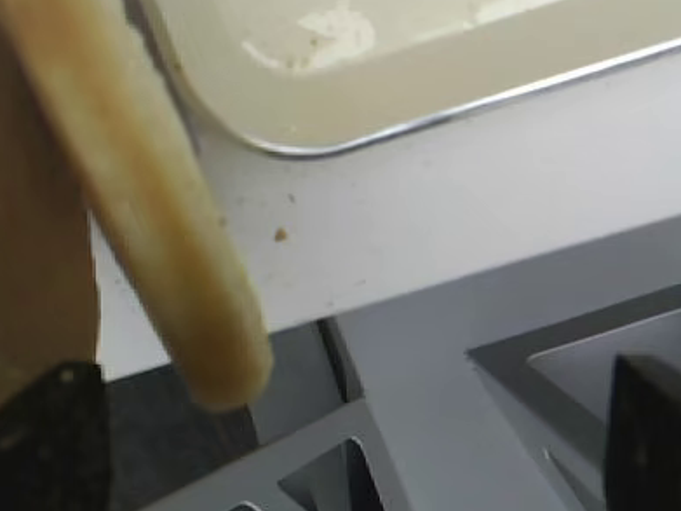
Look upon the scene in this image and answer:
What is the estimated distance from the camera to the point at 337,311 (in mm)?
242

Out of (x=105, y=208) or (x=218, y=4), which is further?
(x=218, y=4)

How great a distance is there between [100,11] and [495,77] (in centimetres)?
9.9

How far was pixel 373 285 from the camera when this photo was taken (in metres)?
0.239

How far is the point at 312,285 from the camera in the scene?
9.33 inches

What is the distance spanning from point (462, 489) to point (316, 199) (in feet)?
0.870

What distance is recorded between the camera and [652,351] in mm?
456

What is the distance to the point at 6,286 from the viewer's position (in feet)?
0.461

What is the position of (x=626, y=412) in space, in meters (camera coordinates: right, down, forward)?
(0.036, 0.020, 0.108)

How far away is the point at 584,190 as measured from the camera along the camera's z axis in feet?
0.754

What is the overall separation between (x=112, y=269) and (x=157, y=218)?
0.118 m

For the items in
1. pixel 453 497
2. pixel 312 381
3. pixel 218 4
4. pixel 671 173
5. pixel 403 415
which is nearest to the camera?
pixel 218 4

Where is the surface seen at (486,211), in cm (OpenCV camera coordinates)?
(4.0, -1.2, 23.0)

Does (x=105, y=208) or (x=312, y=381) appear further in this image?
(x=312, y=381)

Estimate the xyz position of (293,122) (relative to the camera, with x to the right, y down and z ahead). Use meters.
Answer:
(-0.011, -0.030, 0.191)

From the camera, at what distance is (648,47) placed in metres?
0.182

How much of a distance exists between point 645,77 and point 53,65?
0.155 metres

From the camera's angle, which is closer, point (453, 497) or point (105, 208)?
point (105, 208)

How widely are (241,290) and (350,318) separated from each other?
0.408m

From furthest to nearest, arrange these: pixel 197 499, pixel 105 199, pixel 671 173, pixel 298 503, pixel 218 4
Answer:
pixel 298 503, pixel 197 499, pixel 671 173, pixel 218 4, pixel 105 199

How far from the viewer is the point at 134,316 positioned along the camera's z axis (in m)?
0.236

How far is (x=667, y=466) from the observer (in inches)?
3.82

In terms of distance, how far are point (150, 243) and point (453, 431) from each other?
37.1cm
